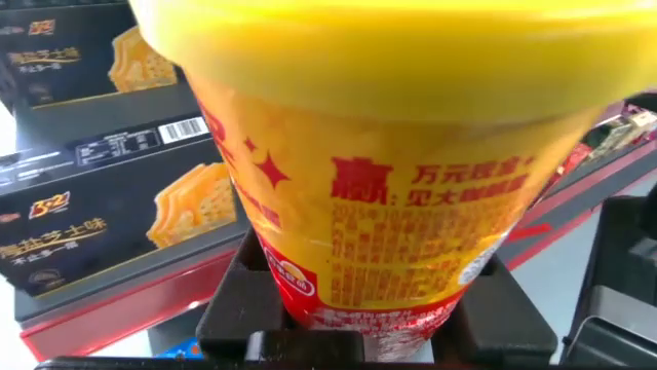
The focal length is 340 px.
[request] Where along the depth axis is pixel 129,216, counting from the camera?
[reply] 235 mm
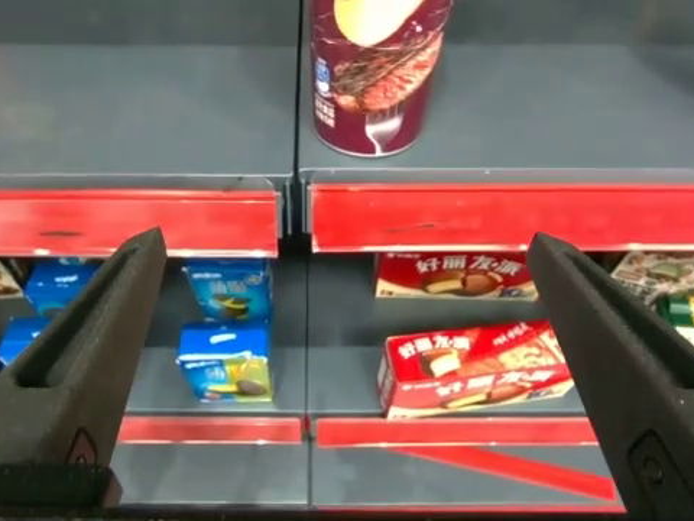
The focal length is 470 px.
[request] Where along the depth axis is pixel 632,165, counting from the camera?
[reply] 286 mm
